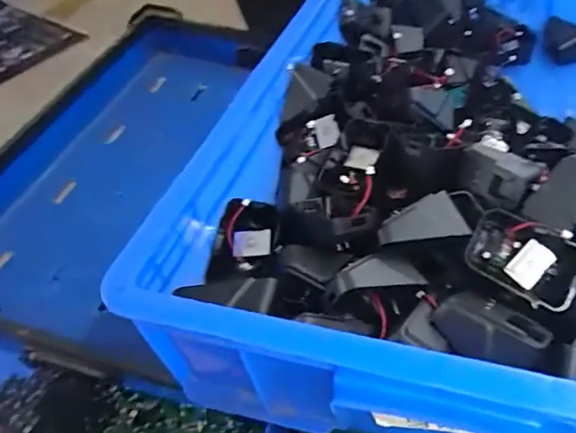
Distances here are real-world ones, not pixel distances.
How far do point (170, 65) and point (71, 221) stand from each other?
1.139 feet

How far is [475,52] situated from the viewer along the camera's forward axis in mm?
640

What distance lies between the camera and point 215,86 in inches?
39.10

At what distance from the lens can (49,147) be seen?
0.914 m

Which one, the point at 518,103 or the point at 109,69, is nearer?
the point at 518,103

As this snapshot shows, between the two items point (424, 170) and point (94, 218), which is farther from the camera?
point (94, 218)

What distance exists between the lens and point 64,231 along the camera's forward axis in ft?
2.693

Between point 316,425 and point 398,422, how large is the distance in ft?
0.202

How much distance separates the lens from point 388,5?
2.189 ft

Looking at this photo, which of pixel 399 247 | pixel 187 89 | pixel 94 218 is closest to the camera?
pixel 399 247

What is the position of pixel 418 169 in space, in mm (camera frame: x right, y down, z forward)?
(103, -38, 400)

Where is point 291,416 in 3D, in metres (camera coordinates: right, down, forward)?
(0.005, 0.142, 0.385)

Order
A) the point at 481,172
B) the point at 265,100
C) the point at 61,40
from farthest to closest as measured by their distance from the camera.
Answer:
1. the point at 61,40
2. the point at 265,100
3. the point at 481,172

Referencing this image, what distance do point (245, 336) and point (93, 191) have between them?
2.096ft

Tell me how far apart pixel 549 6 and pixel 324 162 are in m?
0.519

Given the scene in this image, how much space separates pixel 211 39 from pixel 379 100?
0.570 metres

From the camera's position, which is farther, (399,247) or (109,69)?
(109,69)

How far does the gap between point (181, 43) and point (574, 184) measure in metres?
0.806

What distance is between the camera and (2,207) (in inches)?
33.22

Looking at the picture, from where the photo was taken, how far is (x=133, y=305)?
0.311 meters

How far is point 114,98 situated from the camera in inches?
39.75

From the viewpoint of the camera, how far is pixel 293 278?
0.363 m

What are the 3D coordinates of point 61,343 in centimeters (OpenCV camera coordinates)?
(-22.4, 12.8, 58.8)
